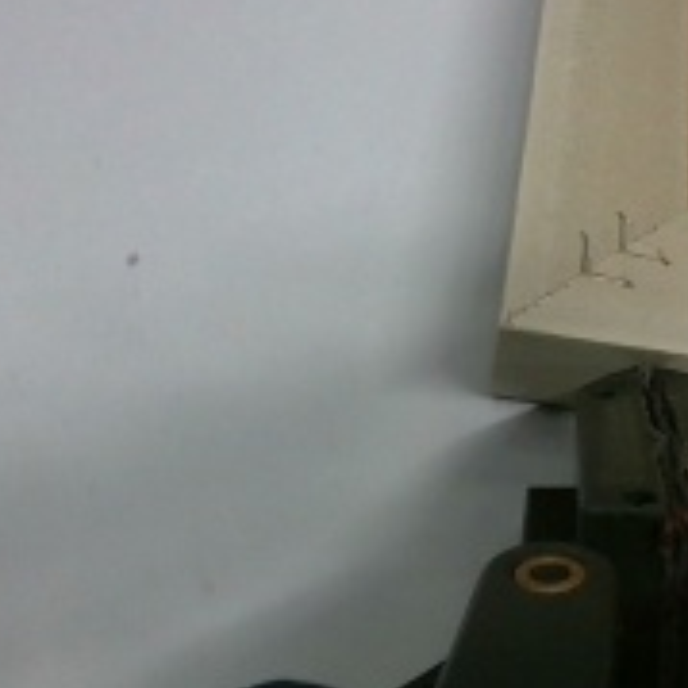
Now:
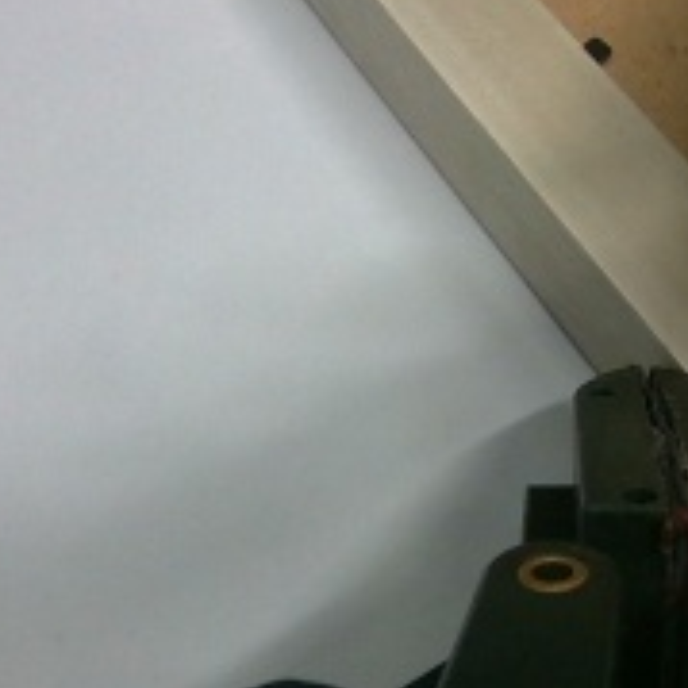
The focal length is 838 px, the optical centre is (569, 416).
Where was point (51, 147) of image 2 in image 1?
[309, 33]
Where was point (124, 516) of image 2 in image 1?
[378, 355]
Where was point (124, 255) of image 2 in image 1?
[374, 133]
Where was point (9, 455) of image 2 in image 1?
[281, 292]
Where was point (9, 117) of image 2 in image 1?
[273, 2]
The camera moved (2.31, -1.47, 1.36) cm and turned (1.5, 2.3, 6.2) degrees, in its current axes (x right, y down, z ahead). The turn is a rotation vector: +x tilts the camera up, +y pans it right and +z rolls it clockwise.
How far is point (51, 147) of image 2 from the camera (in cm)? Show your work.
Match in image 1: (309, 33)
Lens distortion: small
With the camera's turn undone = (309, 33) rotated by (-1.5, -2.3, -6.2) degrees = (236, 86)
Parallax in x = 236 - 51 = 185 px
Pixels from centre = 236 - 569 = -333 px
Depth = (focal length * move right - pixels from centre * move ahead) / parallax = (838 * 2.31 - (-333) * 1.36) / 185 = (1935.78 - (-452.88)) / 185 = 2388.66 / 185 = 12.9 cm
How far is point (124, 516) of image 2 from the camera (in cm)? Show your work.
Match in image 1: (378, 355)
Lens distortion: small
With the camera's turn undone = (378, 355) rotated by (-1.5, -2.3, -6.2) degrees = (338, 399)
Parallax in x = 338 - 124 = 214 px
Pixels from centre = 338 - 569 = -231 px
Depth = (focal length * move right - pixels from centre * move ahead) / parallax = (838 * 2.31 - (-231) * 1.36) / 214 = (1935.78 - (-314.16)) / 214 = 2249.94 / 214 = 10.5 cm
